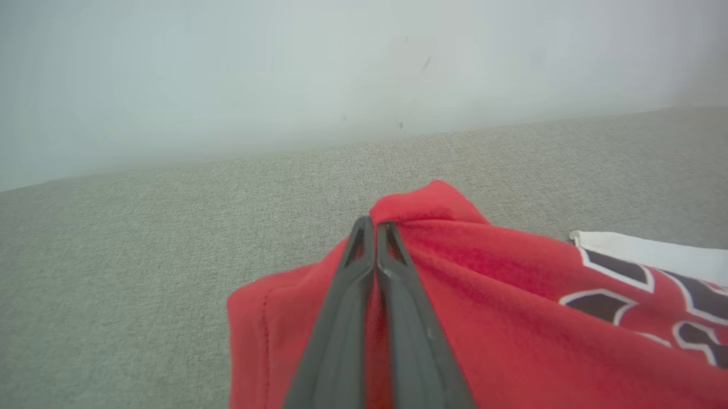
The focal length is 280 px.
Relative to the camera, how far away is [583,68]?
413 mm

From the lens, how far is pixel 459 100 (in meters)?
0.42

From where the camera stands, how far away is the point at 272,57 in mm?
327

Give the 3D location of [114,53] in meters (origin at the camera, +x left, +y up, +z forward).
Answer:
(0.274, 0.180, 0.290)

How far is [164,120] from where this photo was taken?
0.36 meters

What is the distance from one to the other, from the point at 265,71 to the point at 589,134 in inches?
14.69

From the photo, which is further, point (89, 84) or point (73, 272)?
point (89, 84)

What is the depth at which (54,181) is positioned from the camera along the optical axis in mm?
223

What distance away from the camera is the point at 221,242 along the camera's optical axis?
0.582ft

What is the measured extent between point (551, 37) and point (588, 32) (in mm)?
59

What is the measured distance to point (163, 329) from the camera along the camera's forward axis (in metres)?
0.14

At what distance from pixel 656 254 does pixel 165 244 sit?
0.32 meters

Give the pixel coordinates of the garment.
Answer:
(511, 318)

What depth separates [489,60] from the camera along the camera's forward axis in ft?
1.24

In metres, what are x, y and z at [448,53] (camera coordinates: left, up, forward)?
(-0.113, 0.216, 0.361)

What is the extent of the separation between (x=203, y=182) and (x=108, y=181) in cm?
8.5

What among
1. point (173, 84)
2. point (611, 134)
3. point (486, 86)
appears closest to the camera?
point (611, 134)

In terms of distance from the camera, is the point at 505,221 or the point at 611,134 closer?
the point at 505,221
